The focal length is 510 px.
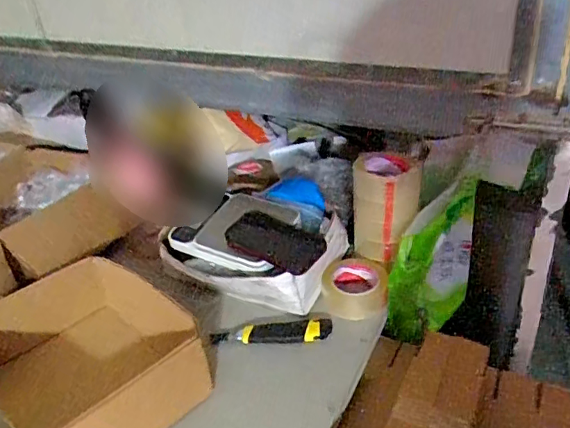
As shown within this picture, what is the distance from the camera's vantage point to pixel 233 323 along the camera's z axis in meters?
0.93

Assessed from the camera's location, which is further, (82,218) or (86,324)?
(82,218)

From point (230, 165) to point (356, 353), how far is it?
0.78 metres

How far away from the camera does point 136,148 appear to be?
130.8 centimetres

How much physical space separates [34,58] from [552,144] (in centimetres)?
124.0

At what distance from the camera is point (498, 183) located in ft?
2.54

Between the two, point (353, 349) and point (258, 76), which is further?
point (258, 76)

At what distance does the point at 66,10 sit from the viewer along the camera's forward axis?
46.40 inches

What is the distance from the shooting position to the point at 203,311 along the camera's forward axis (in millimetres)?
937

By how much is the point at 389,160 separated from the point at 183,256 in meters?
0.40

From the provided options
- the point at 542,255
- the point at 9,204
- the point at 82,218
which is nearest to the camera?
the point at 542,255

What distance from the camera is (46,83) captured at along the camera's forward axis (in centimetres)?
141.6

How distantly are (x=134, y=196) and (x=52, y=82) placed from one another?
1.192 feet

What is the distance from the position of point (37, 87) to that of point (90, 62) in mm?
371

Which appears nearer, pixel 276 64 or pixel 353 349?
pixel 353 349

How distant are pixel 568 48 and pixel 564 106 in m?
0.08

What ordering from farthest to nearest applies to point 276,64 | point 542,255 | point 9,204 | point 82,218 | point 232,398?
point 9,204, point 82,218, point 276,64, point 542,255, point 232,398

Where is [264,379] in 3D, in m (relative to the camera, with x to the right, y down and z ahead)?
(-0.028, 0.235, 0.737)

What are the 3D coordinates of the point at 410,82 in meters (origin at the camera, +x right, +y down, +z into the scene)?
(0.192, -0.201, 0.773)

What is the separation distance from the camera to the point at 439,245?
0.86m

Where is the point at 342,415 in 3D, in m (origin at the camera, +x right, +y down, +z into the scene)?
(0.079, 0.275, 0.701)

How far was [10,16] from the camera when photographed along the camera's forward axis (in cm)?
126.6

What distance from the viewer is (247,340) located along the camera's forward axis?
0.80m
